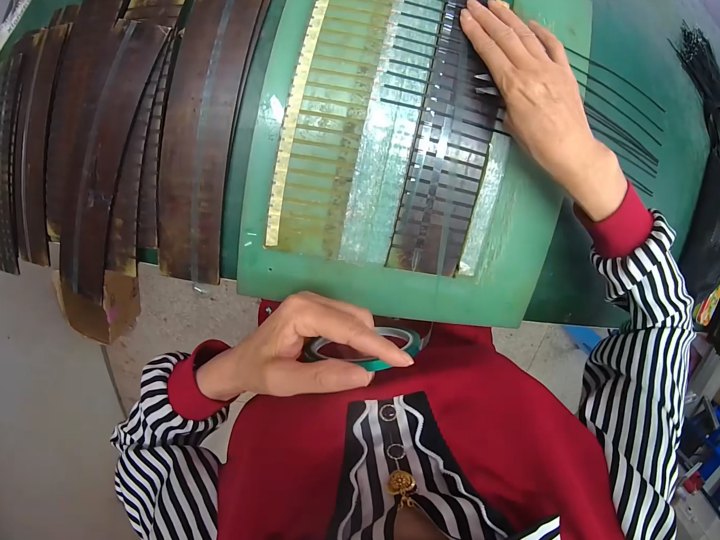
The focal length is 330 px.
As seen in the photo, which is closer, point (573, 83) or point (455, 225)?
point (573, 83)

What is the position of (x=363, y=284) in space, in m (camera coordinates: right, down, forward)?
(0.003, 0.013, 0.294)

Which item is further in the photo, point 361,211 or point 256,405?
point 361,211

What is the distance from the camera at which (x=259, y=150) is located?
240mm

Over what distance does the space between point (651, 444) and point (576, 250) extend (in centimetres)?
22.2

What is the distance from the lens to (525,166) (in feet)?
0.867

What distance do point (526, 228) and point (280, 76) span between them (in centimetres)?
26.4

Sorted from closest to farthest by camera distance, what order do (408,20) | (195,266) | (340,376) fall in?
(340,376), (408,20), (195,266)

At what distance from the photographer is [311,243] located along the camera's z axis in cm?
27.2

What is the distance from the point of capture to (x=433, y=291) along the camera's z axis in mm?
303

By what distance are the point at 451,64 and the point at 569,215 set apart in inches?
7.60

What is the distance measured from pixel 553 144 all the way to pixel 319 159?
181 millimetres

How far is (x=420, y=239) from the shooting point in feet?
0.922

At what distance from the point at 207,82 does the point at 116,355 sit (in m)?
1.399

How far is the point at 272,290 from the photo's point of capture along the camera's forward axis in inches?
11.40

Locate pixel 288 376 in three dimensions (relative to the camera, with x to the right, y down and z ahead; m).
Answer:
(-0.043, 0.063, 0.183)

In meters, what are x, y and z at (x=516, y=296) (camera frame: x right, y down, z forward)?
(0.165, 0.029, 0.315)

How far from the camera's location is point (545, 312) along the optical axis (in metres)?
0.336

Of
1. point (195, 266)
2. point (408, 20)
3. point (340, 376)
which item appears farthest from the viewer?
point (195, 266)

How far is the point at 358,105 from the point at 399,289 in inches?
6.53

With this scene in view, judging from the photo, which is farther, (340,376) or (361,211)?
(361,211)

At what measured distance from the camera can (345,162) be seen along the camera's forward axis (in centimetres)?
24.8

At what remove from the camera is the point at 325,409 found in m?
0.209
